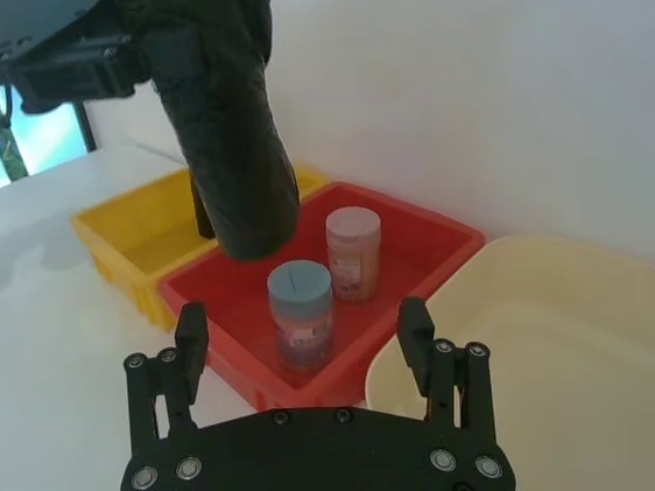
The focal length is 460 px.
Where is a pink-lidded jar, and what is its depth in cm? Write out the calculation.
Location: (353, 228)
Edge pixels: (353, 207), (353, 301)
Apparent size = 301 − 207 = 94 px
Real size ≈ 9.0 cm
Depth = focal length × real size ÷ apparent size = 460 × 9.0 ÷ 94 = 44.0 cm
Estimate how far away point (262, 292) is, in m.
0.466
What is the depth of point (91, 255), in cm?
55.5
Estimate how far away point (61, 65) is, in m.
0.172
